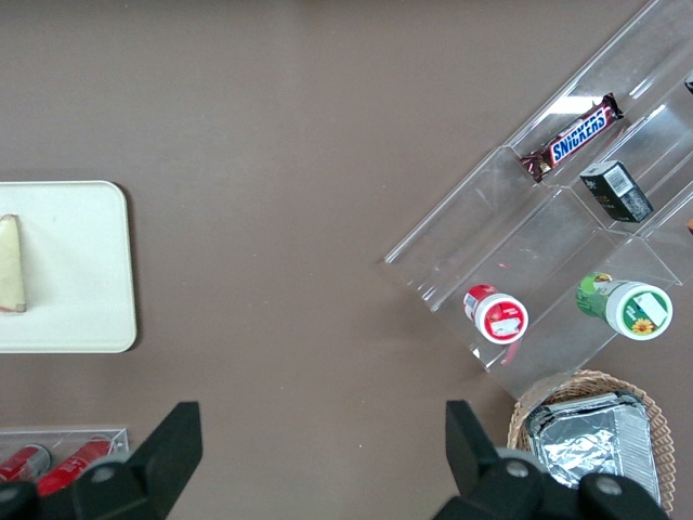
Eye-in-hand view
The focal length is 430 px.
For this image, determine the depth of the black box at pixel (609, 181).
Close to 462 mm.
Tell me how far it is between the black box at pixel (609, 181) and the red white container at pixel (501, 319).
About 196 mm apart.
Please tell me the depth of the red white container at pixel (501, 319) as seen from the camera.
The depth is 417 mm.
